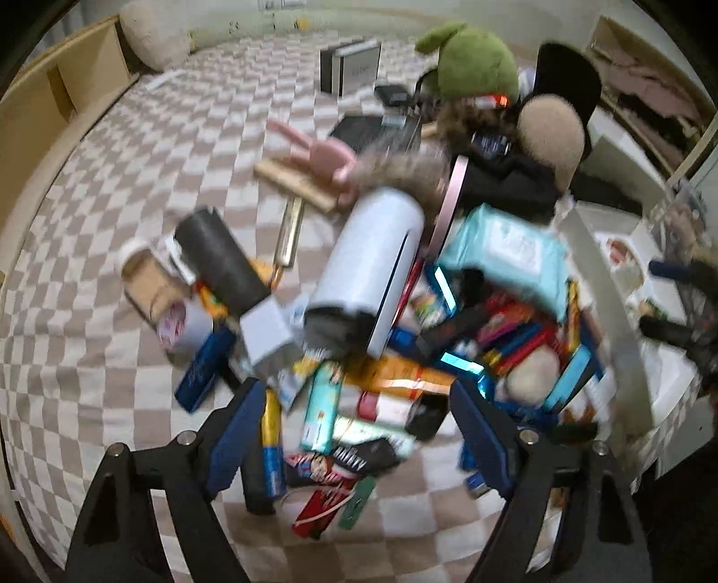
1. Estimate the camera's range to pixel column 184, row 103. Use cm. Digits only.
34.5
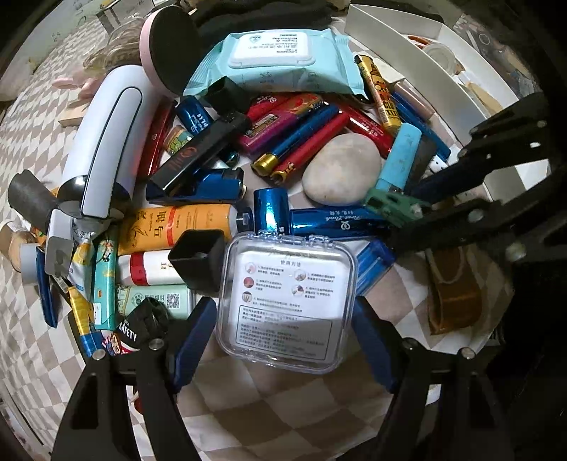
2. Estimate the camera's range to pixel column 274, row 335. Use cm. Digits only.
11.3
